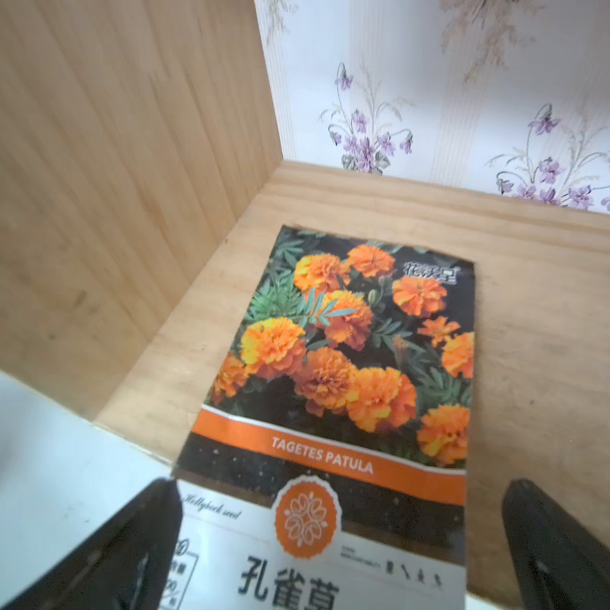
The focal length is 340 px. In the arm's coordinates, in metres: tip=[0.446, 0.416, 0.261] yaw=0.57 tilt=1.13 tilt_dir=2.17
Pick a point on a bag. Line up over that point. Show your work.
Bag: at (319, 471)
Going straight down, the gripper lands at: (343, 519)
Offset right in the image ≈ -0.008 m
Offset up in the image ≈ 0.015 m
Image right, in the arm's axes = (cos(yaw), sin(yaw)) = (cos(0.57), sin(0.57)) = (0.842, 0.540)
Image up, in the arm's axes = (-sin(yaw), cos(yaw)) = (-0.540, 0.842)
Move = offset right × image right + offset up × image up = -0.008 × (0.842, 0.540) + 0.015 × (-0.540, 0.842) = (-0.015, 0.008) m
Target = tip + move = (0.446, 0.416) + (-0.015, 0.008) = (0.431, 0.424) m
Distance to move = √((-0.015)² + 0.008²) = 0.017 m
Lined up to begin with (within 0.02 m)? 0.017 < 0.02, so yes
